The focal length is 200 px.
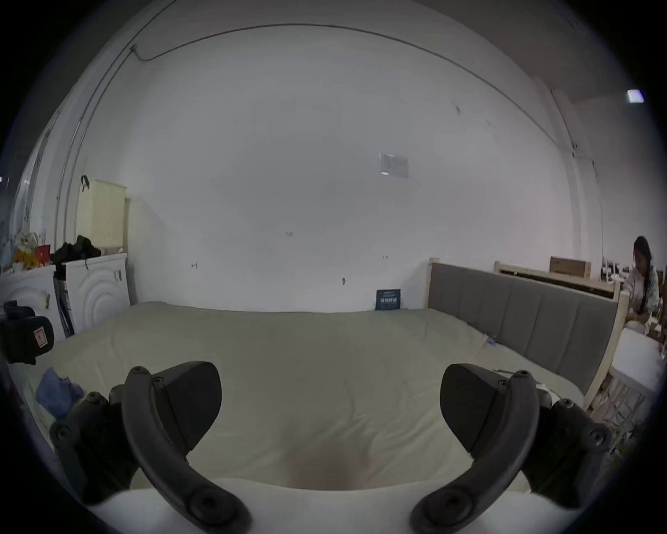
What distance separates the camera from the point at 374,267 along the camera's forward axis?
1.246m

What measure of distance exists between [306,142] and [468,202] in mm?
1298

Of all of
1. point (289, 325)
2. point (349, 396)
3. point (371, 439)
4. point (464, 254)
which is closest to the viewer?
point (371, 439)

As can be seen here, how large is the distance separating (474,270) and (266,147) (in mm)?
1400

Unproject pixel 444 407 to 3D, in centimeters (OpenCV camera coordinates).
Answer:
(5.4, 6.8, 7.0)

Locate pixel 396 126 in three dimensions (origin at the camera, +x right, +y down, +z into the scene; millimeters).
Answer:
(457, -1027, 1158)

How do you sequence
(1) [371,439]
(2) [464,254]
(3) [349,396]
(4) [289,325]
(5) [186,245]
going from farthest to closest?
(2) [464,254] > (5) [186,245] > (4) [289,325] > (3) [349,396] > (1) [371,439]

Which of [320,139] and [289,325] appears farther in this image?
[320,139]

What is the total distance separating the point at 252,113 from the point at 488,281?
1.723 m

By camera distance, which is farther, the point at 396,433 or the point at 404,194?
the point at 404,194

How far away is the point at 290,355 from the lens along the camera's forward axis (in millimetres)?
657

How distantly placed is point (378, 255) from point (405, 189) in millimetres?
494

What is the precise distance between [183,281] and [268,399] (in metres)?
1.100

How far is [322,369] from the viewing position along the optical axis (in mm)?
583

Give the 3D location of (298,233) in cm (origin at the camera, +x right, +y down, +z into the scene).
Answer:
(-21.2, -20.2, 115.9)

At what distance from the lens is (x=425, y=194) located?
4.075 feet

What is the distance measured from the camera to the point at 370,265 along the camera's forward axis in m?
1.241

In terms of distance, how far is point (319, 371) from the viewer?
572 millimetres

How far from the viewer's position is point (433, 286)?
3.877 feet

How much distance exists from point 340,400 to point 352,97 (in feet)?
5.650

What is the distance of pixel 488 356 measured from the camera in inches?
20.97

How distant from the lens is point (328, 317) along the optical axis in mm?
1091

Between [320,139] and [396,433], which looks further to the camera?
[320,139]
